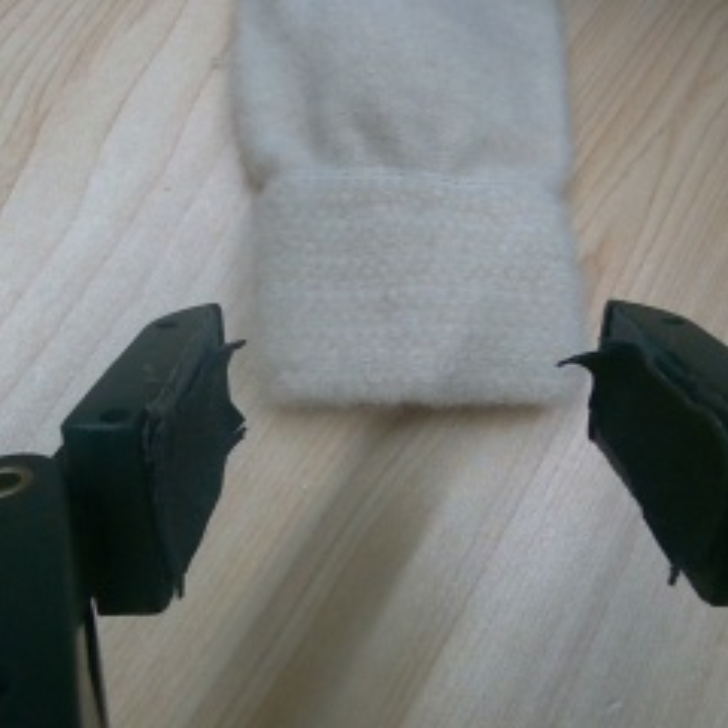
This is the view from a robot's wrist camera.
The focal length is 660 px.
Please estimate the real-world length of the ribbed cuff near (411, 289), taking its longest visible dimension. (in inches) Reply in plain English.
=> About 3.0 in.
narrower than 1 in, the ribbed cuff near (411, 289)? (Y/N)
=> N
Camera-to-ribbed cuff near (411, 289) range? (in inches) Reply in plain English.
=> Depth: 5.6 in.
